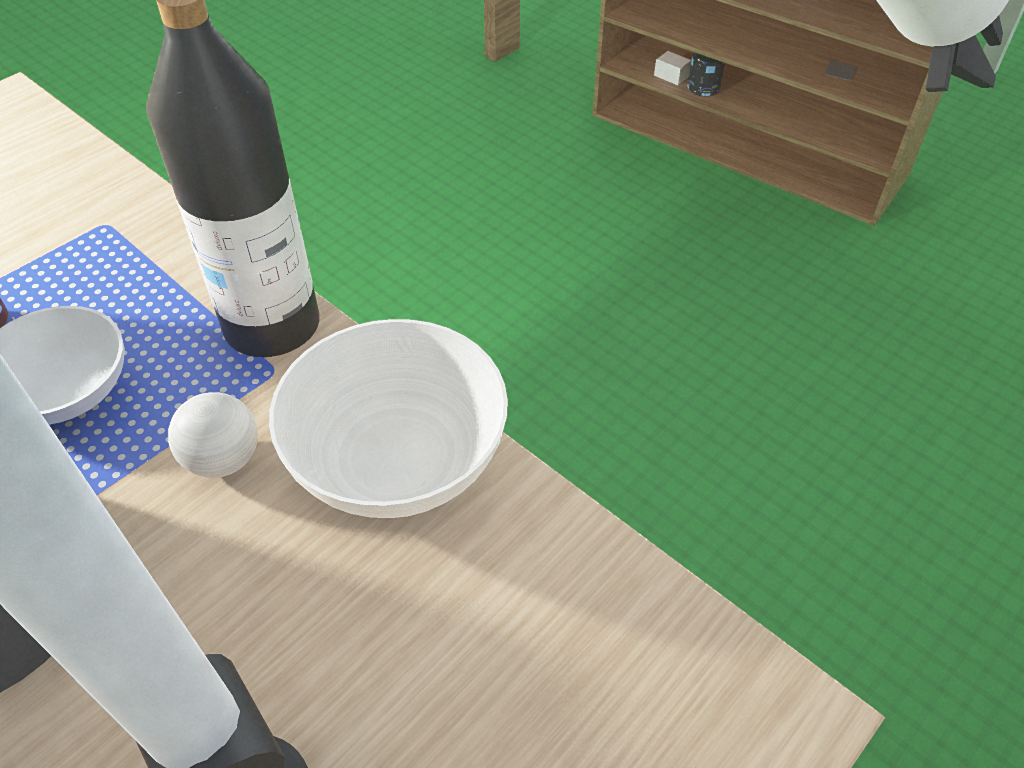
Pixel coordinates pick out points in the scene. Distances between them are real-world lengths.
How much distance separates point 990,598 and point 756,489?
422mm

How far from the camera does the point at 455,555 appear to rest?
0.704 m

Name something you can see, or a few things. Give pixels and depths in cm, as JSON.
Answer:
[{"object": "bowl", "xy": [389, 417], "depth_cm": 78.2}]

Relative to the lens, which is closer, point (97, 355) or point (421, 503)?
point (421, 503)

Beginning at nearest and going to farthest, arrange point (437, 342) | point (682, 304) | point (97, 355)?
point (437, 342) → point (97, 355) → point (682, 304)

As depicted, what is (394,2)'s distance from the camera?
2.876 meters

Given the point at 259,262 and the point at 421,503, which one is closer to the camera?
the point at 421,503

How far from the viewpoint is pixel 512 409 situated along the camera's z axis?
6.089 ft

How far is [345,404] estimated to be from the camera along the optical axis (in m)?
0.775

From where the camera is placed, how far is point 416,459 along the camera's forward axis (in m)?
0.755

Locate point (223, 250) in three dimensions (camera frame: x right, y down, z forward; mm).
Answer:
(-226, -104, 734)

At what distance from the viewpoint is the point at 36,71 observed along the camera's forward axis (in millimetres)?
2629

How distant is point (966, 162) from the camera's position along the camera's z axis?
2.367 meters

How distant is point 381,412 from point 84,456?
24.1 centimetres

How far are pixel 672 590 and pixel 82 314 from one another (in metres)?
0.549

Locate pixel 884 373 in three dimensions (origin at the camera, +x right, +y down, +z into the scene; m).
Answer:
(0.760, -0.021, 1.917)

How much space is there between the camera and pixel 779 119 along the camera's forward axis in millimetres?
2234

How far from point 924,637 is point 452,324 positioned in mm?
1075
